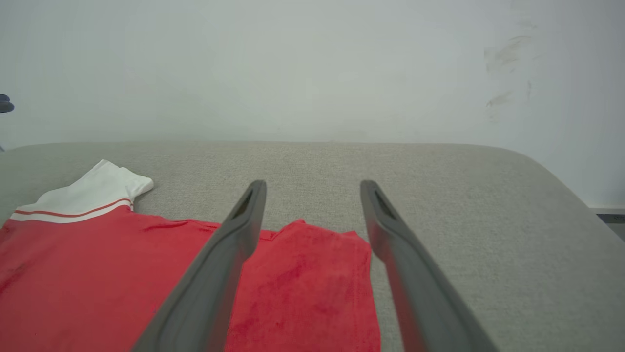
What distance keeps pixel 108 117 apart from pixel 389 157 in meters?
0.706

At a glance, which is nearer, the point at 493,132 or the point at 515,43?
the point at 515,43

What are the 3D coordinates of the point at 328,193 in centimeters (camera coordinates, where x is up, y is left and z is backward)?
(-2.5, -2.2, -29.3)

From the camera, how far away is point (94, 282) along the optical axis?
0.672ft

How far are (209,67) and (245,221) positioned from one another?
0.526m

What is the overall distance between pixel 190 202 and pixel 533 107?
66.7cm

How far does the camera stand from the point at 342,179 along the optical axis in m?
0.317

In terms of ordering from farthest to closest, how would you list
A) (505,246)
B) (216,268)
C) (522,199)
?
(522,199)
(505,246)
(216,268)

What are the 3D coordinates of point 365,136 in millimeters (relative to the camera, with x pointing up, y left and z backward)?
(86, -129, -561)

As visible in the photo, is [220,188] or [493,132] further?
[493,132]

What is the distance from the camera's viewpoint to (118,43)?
49.7cm

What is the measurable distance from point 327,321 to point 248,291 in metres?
0.066

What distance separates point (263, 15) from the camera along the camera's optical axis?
0.440m

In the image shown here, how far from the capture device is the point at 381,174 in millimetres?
322

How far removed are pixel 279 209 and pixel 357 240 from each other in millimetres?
99

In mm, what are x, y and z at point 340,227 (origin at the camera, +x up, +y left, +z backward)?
(-56, -31, -249)

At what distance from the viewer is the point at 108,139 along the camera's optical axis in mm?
653

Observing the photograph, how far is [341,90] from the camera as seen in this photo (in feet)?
1.657

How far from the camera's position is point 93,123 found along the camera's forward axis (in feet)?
2.059

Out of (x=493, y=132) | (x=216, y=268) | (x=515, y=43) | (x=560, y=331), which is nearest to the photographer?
(x=216, y=268)

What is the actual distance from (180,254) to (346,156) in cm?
25.1

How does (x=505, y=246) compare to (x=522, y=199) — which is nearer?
(x=505, y=246)

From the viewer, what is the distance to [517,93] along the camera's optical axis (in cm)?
46.7
